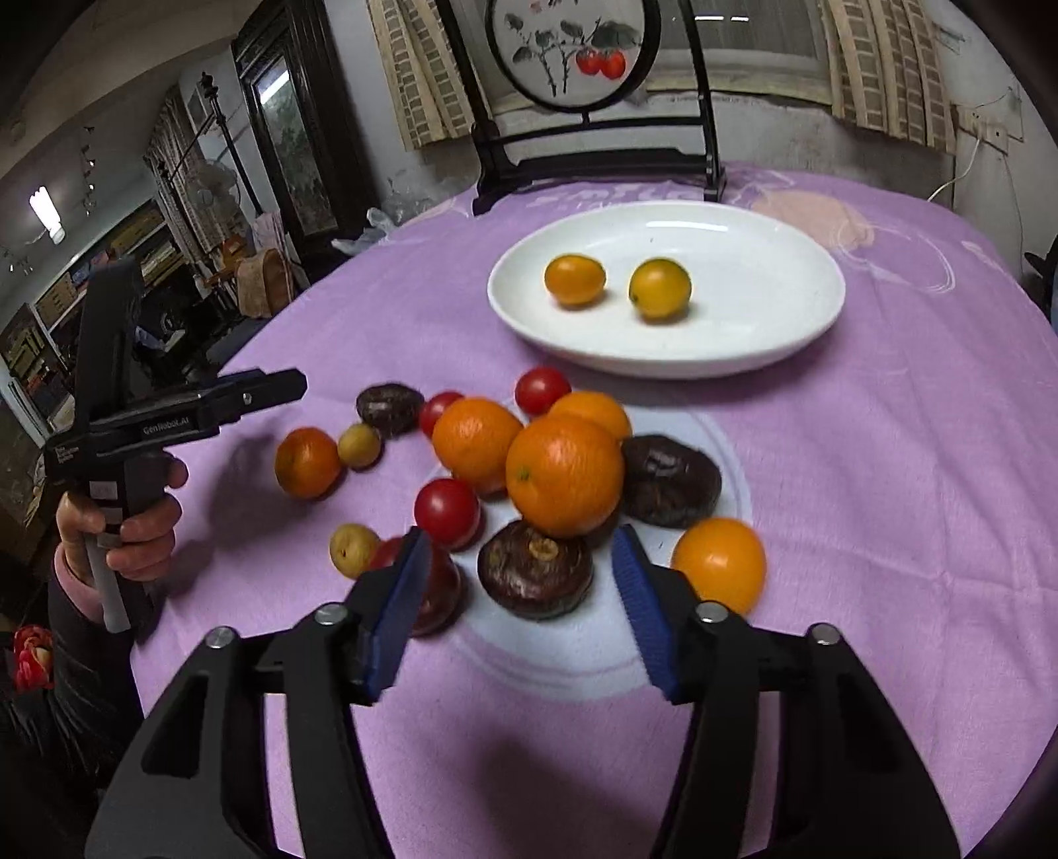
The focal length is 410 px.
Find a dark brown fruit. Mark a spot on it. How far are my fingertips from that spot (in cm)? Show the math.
Where the fingertips would meet: pixel (527, 543), depth ≈ 12.9 cm
Dark brown fruit: pixel (535, 577), depth ≈ 13.7 cm
Forward = object depth − fingertip depth = 13.7 − 12.9 = 0.8 cm
Right of the fingertips ≈ 0.3 cm
Down from the fingertips ≈ 1.5 cm
Total distance = √(forward² + right² + down²) = √(0.8² + 0.3² + 1.5²) = 1.7 cm
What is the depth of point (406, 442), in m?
0.234
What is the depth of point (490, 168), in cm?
54.2
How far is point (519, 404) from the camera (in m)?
0.213
